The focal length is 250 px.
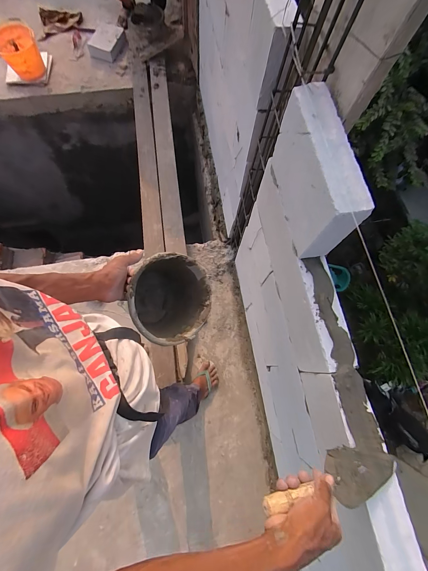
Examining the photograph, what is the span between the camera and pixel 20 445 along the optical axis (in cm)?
19.5

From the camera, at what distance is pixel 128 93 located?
6.732ft

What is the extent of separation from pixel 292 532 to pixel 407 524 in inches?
12.02

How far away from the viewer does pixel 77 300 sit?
0.503m

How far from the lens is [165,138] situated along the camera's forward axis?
170.2 cm

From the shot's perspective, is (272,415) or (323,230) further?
(272,415)

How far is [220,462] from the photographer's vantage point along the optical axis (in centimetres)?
120.2

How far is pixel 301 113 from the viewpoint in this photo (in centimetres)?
51.0

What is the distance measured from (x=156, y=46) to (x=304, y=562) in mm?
2886

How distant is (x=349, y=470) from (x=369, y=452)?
0.185ft

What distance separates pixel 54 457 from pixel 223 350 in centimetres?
118.6

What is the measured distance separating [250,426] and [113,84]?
2724 mm

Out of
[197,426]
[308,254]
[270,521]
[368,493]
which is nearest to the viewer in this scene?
[270,521]

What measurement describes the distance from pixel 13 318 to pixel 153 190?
4.876ft

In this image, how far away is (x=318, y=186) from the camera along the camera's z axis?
49.0 cm

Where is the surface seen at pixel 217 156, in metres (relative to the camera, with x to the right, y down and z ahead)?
(0.022, -0.838, 1.630)

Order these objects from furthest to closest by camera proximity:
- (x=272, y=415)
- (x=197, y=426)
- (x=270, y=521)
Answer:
(x=197, y=426)
(x=272, y=415)
(x=270, y=521)

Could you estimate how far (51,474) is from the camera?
20.9cm

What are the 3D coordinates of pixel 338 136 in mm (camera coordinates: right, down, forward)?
(244, -292, 490)

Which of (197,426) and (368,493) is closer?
(368,493)

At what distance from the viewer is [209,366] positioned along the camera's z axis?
1.314m

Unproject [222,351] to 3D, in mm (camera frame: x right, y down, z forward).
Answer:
(48, 362, 1374)

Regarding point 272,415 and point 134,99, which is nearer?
point 272,415
